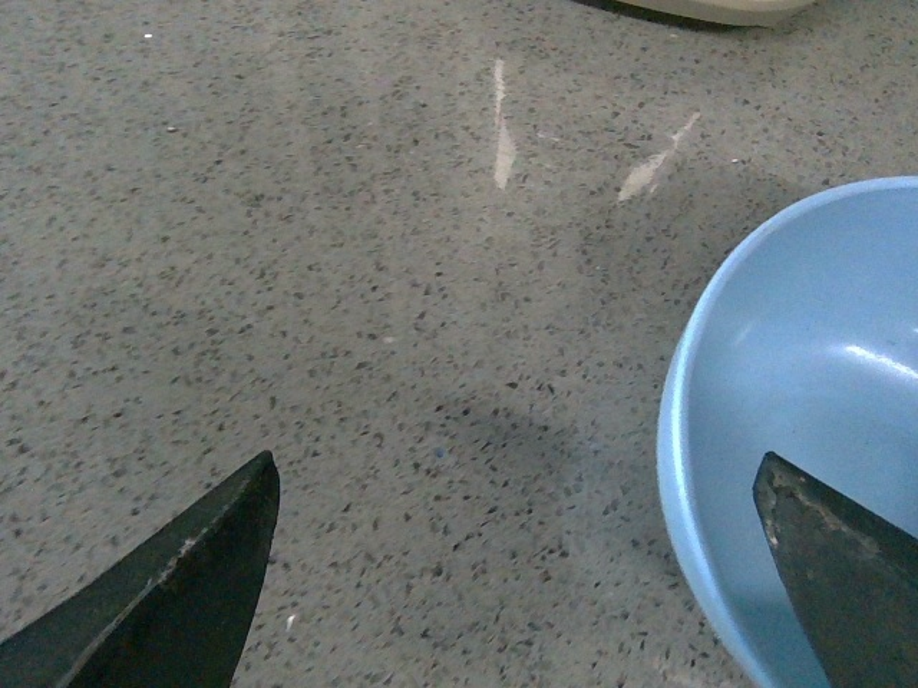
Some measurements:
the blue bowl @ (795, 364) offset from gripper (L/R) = 0.090m right
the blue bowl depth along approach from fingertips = 0.065m
